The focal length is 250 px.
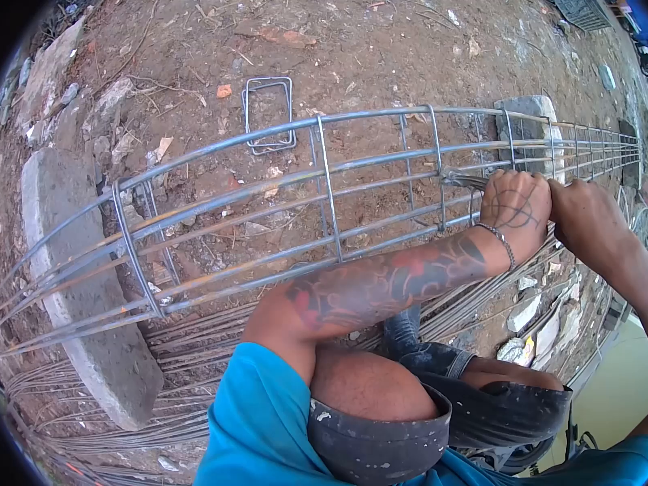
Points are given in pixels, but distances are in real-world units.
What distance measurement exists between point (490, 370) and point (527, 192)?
0.32 m

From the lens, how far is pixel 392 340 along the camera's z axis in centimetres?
49.9

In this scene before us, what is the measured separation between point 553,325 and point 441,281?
1.23 m

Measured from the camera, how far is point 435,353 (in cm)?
42.1

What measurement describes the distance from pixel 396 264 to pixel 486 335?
33.24 inches

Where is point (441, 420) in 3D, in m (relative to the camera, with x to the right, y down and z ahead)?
(0.072, 0.114, 0.115)

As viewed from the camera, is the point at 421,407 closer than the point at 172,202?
Yes

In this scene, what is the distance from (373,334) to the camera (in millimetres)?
587

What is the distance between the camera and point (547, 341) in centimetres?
77.0

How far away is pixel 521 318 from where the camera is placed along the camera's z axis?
2.310ft

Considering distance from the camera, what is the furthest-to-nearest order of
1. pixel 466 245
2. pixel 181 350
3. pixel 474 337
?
pixel 474 337 → pixel 181 350 → pixel 466 245

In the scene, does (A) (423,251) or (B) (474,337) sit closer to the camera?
(A) (423,251)

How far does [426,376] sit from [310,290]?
1.129 feet

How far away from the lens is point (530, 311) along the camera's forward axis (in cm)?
70.9

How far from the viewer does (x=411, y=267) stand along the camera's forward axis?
19.2 cm

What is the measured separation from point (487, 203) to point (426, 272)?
10.3 cm

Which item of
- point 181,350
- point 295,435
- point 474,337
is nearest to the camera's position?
point 295,435

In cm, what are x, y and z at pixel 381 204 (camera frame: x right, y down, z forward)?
(13.1, -8.9, 55.6)

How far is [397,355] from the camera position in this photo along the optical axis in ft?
1.57

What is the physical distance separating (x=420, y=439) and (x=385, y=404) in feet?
0.12

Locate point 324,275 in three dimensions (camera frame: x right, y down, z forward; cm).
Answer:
(0.0, 2.7, 21.0)

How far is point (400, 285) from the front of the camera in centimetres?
19.0
